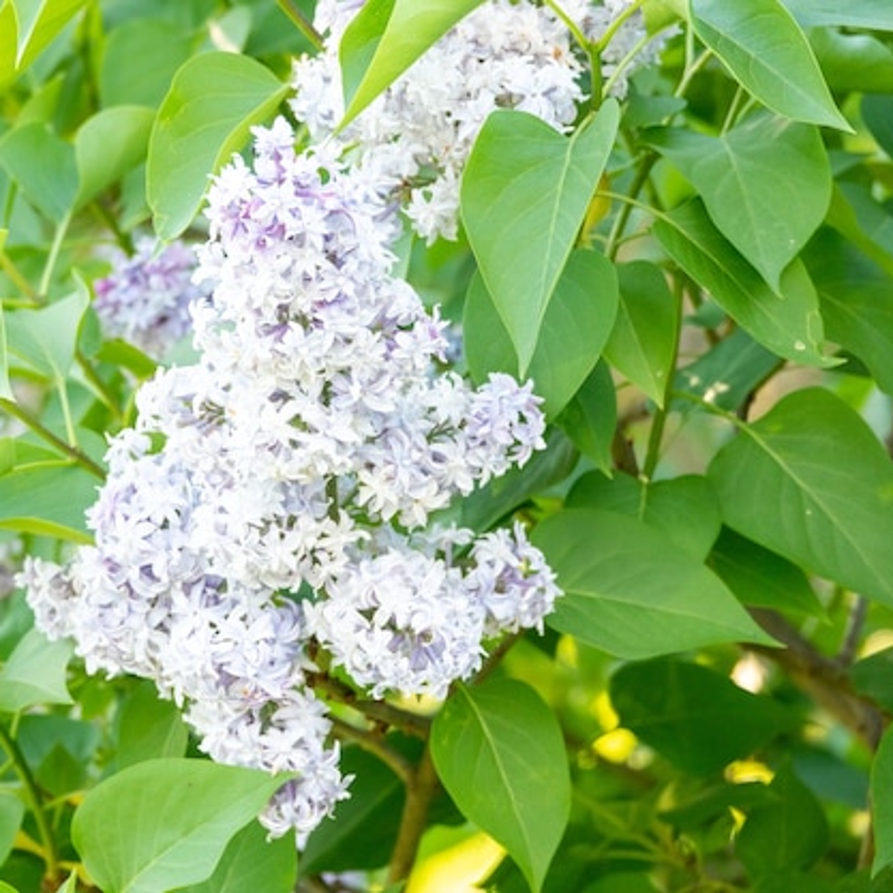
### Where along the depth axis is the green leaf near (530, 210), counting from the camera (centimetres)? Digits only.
77.0

